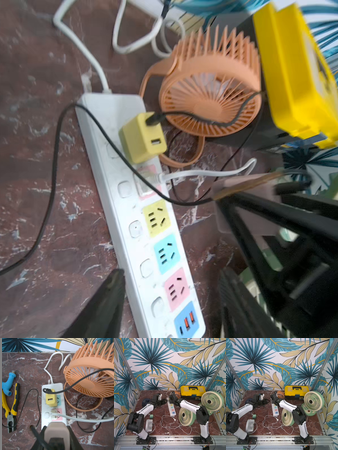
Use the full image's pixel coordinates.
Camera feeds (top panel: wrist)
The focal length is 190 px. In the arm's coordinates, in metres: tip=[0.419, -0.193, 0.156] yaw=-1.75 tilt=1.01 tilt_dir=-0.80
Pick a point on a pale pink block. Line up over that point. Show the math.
Pale pink block: pixel (256, 211)
Spot straight below the gripper: (78, 252)
Error right in the picture: about 0.059 m
Error up in the picture: about 0.031 m
Picture right, in the arm's axes = (cos(yaw), sin(yaw)) = (cos(-1.75), sin(-1.75)) = (-0.178, -0.984)
Picture up, in the arm's axes = (-sin(yaw), cos(yaw)) = (0.984, -0.178)
Move = error right * picture right + error up * picture up = 0.059 * (-0.178, -0.984) + 0.031 * (0.984, -0.178) = (0.020, -0.064) m
New position = tip + move = (0.419, -0.193) + (0.020, -0.064) = (0.439, -0.257) m
Length of the move = sqrt(0.020^2 + (-0.064)^2) = 0.067 m
Lined up to begin with (within 0.02 m)? 0.067 >= 0.02, so no
